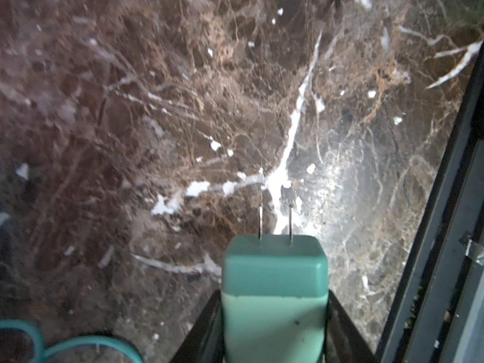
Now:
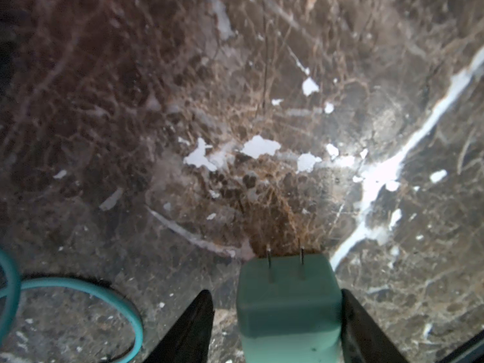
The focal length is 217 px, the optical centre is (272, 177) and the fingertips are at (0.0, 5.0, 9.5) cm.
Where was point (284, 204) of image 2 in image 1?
[224, 219]
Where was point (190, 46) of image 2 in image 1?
[142, 146]
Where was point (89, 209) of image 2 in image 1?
[91, 270]
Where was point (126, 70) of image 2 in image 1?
[107, 170]
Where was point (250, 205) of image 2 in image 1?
[202, 227]
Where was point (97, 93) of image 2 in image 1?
[91, 188]
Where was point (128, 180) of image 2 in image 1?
[116, 238]
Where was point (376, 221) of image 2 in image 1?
[287, 210]
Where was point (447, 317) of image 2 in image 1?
[374, 265]
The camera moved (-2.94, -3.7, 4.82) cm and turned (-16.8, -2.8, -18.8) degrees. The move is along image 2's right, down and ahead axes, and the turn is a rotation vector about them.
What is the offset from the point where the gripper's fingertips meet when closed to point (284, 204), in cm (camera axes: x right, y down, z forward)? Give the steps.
Match in image 1: (224, 219)
Lens distortion: small
Corrected for the turn = (224, 219) rotated by (16.8, 2.8, 18.8) degrees = (235, 140)
Shift in y = 140 - 204 = -64 px
Pixels from centre = 140 - 177 = -37 px
Depth = (focal length × move down - pixels from centre × move ahead) / shift = (217 × (-3.7) - (-37) × 4.82) / (-64) = (-802.9 - (-178.34)) / (-64) = -624.56 / (-64) = 9.8 cm
Right of the camera = (x - centre x) × depth / focal length = (284 - 272) × 9.8 / 217 = 0.5 cm
Down from the camera = (y - centre y) × depth / focal length = (204 - 177) × 9.8 / 217 = 1.2 cm
From the fingertips = (right, down, depth) - fingertips = (0.5, 1.2, 9.8) - (0.0, 5.0, 9.5) = (0.5, -3.8, 0.3) cm
Would closing now pinch that exact spot? no
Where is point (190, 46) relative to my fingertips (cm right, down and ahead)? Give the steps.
Match in image 1: (142, 146)
Lens distortion: small
Corrected for the turn = (142, 146) rotated by (16.8, 2.8, 18.8) degrees = (171, 35)
Shift in x = 171 - 190 = -19 px
Pixels from centre = 171 - 272 = -101 px
Depth = (focal length × move right - pixels from centre × move ahead) / shift = (217 × (-2.94) - (-101) × 4.82) / (-19) = (-637.98 - (-486.82)) / (-19) = -151.16 / (-19) = 8.0 cm
Right of the camera ≈ -3.0 cm
Down from the camera ≈ -4.5 cm
From the fingertips = (right, down, depth) - fingertips = (-3.0, -4.5, 8.0) - (0.0, 5.0, 9.5) = (-3.0, -9.5, -1.5) cm
Would closing now pinch that exact spot? no
